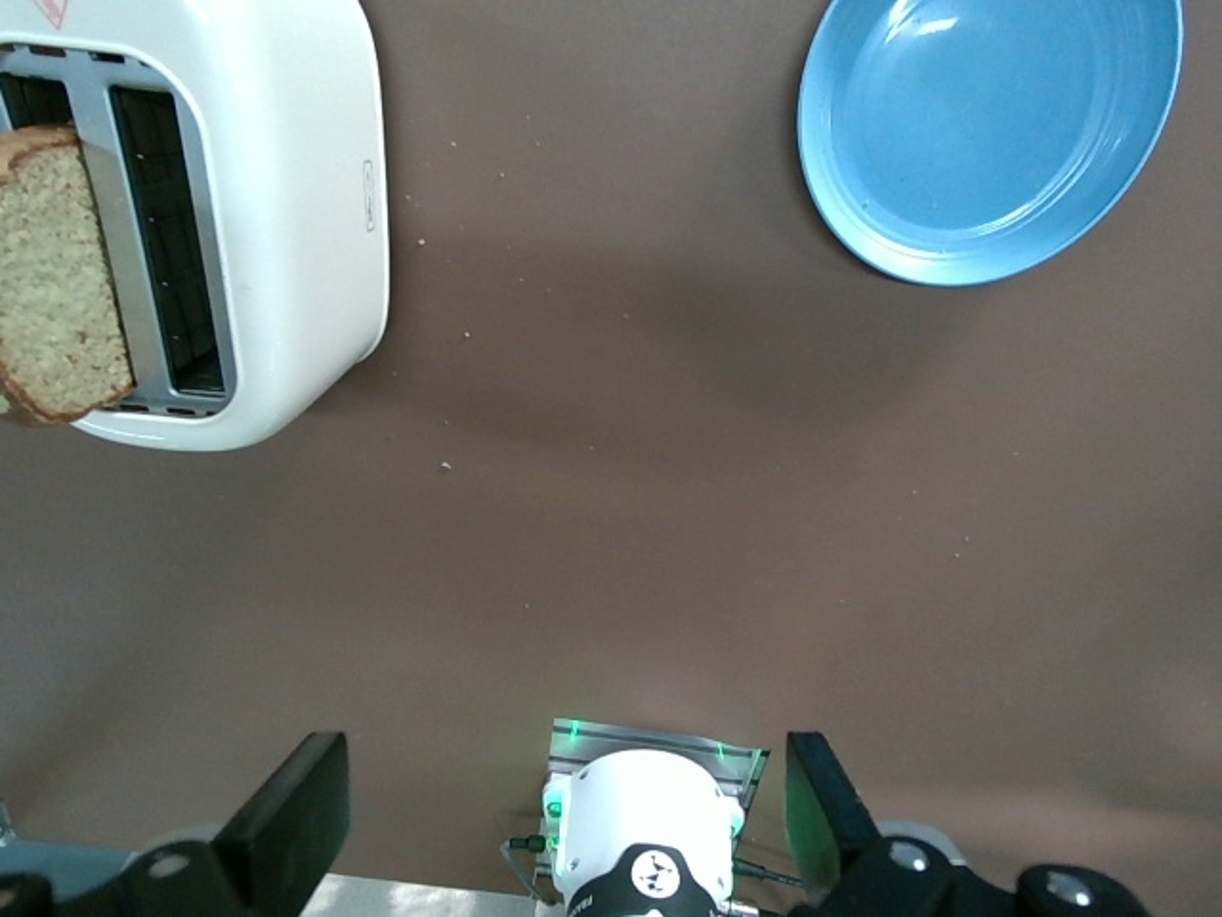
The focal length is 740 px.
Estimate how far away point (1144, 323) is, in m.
0.475
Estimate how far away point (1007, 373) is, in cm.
49.3
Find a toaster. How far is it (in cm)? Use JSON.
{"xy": [226, 115], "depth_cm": 28.6}
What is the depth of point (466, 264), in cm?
47.1
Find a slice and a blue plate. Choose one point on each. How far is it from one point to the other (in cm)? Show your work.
Slice: at (65, 367), depth ≈ 30.0 cm
Blue plate: at (974, 132), depth ≈ 42.1 cm
Offset across the image ≈ 45.7 cm
Depth offset = 42.1 - 30.0 = 12.1 cm
Straight-line distance = √(offset across the image² + depth offset²) = √(45.7² + 12.1²) = 47.3 cm
